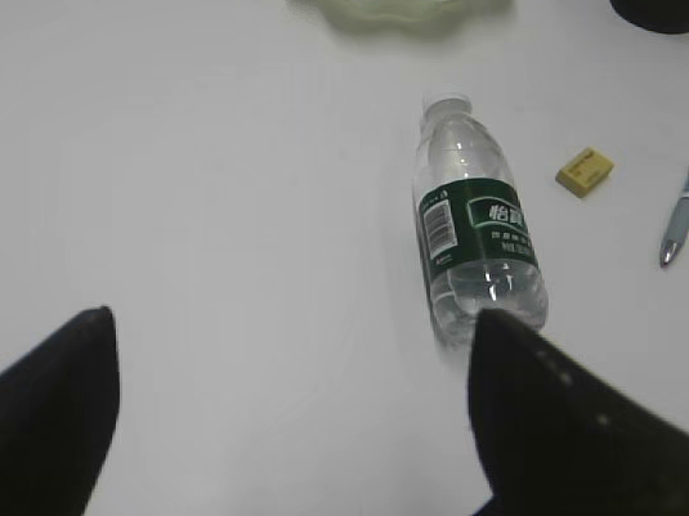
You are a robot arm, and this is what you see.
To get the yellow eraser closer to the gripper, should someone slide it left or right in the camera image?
left
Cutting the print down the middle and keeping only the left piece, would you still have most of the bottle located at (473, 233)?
no
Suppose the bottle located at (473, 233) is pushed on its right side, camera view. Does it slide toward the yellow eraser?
no
